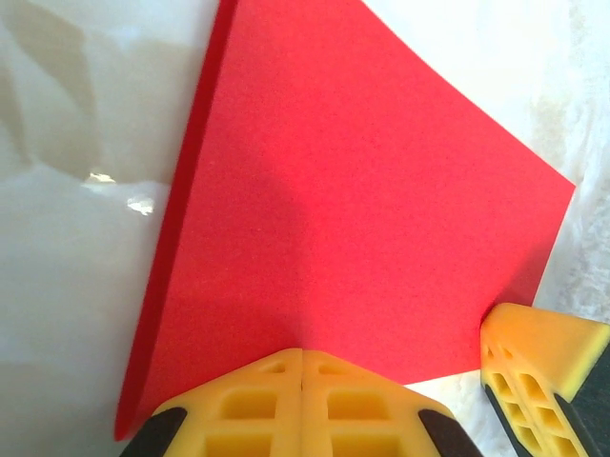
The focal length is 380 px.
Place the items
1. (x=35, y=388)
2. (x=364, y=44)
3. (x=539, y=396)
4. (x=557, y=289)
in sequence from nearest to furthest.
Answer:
(x=35, y=388) < (x=364, y=44) < (x=539, y=396) < (x=557, y=289)

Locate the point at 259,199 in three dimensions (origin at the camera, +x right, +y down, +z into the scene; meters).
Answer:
(-0.008, -0.007, 0.076)

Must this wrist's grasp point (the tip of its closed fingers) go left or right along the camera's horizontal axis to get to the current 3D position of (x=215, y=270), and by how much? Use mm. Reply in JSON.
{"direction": "left", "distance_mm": 17}

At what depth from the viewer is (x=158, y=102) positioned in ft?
0.20

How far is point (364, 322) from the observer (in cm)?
10.7

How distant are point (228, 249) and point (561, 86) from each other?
0.531ft

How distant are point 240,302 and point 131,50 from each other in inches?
1.97

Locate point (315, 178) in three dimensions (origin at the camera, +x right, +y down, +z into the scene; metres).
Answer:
(0.004, -0.012, 0.084)

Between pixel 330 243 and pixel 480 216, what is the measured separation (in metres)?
0.07

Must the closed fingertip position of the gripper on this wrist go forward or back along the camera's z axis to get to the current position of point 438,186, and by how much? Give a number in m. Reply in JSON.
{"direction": "forward", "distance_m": 0.020}

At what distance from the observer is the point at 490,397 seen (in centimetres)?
16.7

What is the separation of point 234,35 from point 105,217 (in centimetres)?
3.8

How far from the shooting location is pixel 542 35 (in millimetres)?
136

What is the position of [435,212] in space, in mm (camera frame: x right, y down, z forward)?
(42, -6, 116)

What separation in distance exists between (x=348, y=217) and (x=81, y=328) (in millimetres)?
61

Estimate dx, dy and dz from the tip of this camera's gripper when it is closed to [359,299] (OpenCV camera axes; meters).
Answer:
(0.016, -0.016, 0.009)

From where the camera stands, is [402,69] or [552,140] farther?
[552,140]

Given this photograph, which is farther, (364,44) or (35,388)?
(364,44)

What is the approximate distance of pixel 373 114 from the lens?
3.57 inches

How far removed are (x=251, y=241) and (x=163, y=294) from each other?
0.065 feet

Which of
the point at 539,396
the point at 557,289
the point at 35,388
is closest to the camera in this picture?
the point at 35,388

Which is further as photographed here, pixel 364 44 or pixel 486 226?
pixel 486 226

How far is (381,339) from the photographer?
11.4 cm

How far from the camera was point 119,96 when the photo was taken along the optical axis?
58 mm

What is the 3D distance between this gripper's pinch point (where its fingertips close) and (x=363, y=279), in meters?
0.03

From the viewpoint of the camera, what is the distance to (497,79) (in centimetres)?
12.4

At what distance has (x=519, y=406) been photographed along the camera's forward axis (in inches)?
5.79
